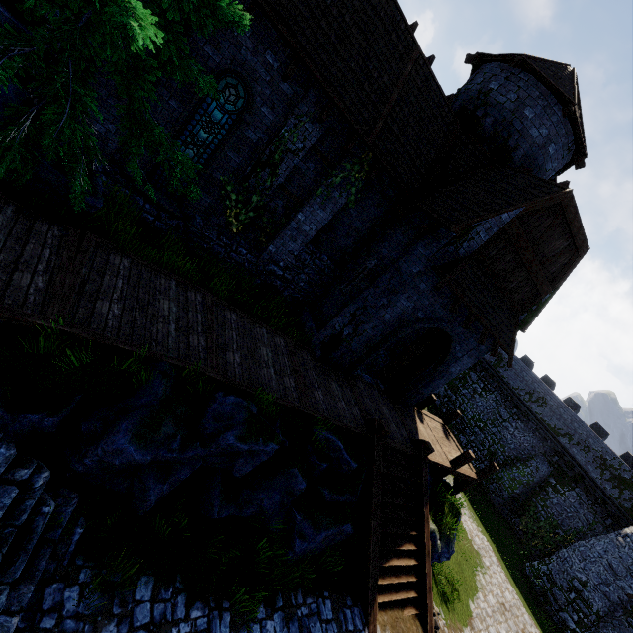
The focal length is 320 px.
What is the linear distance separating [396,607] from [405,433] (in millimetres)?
5069

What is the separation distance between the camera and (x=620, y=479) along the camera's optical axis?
79.5 feet

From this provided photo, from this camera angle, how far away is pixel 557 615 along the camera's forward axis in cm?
2091

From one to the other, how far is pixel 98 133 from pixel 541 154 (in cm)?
1461

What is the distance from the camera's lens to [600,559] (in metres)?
20.8

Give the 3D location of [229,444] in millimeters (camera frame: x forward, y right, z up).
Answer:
(5613, -1535, -2272)

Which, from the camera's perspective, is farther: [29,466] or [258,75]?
[258,75]

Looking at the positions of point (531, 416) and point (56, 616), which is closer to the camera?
point (56, 616)

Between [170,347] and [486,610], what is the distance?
1988 centimetres

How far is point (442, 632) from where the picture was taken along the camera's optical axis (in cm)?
1187

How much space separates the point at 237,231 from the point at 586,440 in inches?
1288

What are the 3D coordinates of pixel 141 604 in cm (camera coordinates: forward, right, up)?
(496, -273, -452)

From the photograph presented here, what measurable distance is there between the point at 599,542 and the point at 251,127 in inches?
1269

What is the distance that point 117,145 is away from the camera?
8234 mm

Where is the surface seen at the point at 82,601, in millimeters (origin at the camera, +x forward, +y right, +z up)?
(4480, -3311, -4039)

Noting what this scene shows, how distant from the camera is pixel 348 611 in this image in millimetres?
7539

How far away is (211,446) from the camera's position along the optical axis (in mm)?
5664

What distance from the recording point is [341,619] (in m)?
7.26

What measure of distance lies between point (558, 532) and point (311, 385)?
98.0 ft

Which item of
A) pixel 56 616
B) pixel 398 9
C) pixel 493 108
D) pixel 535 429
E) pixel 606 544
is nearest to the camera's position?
pixel 56 616

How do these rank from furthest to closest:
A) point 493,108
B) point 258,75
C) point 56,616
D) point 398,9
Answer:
point 493,108 → point 398,9 → point 258,75 → point 56,616

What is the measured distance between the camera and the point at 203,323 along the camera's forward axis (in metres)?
7.58

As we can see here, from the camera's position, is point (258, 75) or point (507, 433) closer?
point (258, 75)
